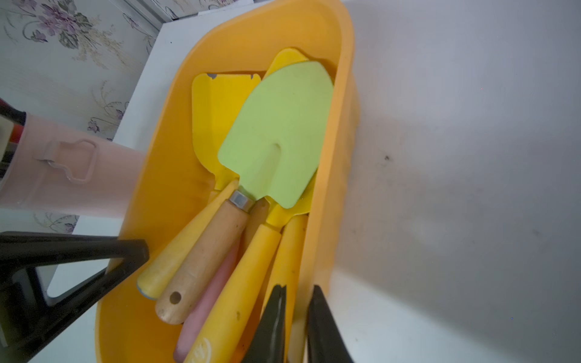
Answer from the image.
[request] How much is the distance from pixel (54, 332) to pixel (510, 228) in inches? Just the number.
[reply] 9.9
[request] How far is pixel (508, 128) from where the picture was taken in inches? Just the number.
[reply] 4.5
[request] How far into the scene is pixel (54, 332), counting from the camera in inches? Just the number.
[reply] 4.5
[request] how far between pixel (403, 48) and pixel (508, 128)
[inches] Just the number.
[reply] 3.3
[request] How much is the distance from pixel (260, 184) to pixel (224, 94) in inches? Just the number.
[reply] 3.6
